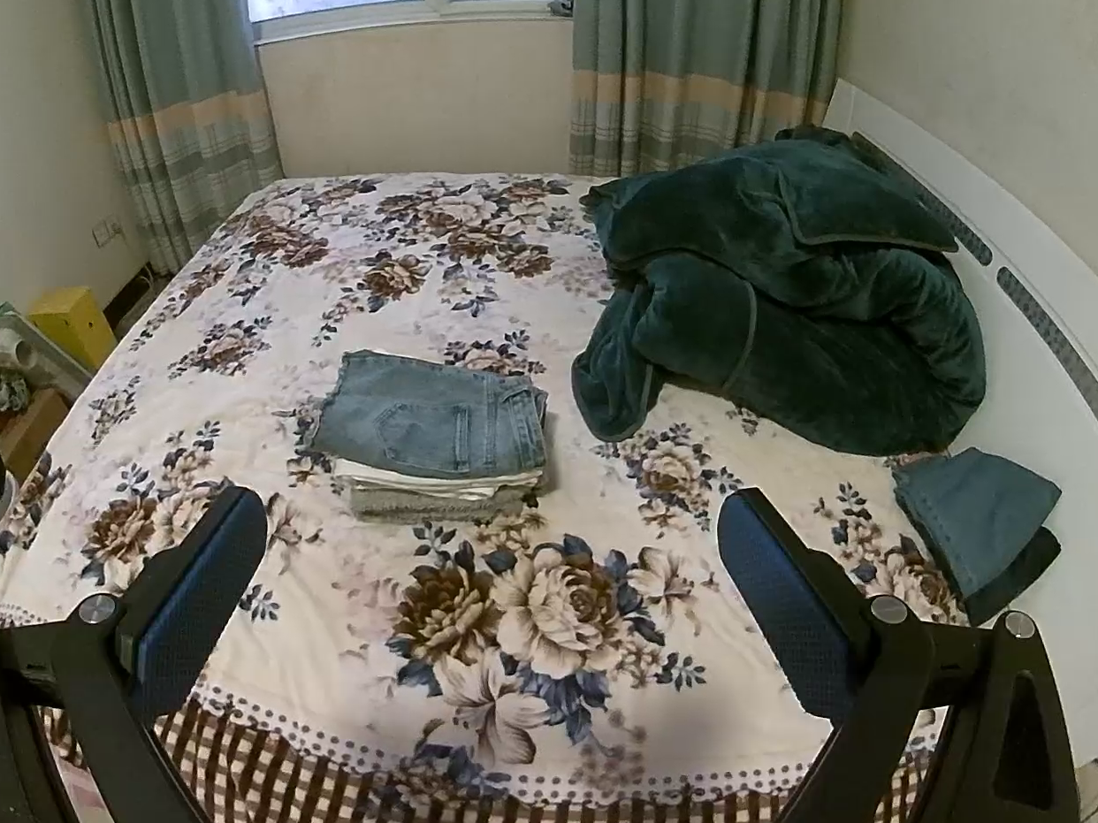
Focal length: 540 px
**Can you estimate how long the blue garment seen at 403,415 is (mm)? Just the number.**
305

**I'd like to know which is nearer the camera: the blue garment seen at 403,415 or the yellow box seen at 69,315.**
blue garment

